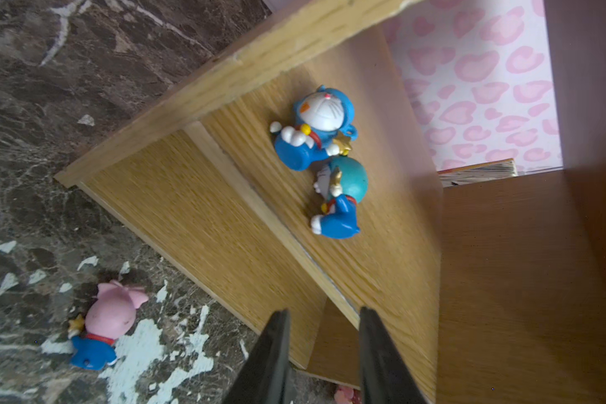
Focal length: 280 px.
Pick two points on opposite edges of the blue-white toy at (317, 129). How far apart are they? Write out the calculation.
Actual size ≈ 4.7 cm
Endpoints: (278, 155), (353, 106)
Apparent size = √((353 - 278)² + (155 - 106)²) = 90 px
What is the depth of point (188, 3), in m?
0.317
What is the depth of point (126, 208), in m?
0.214
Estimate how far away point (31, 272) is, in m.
0.183
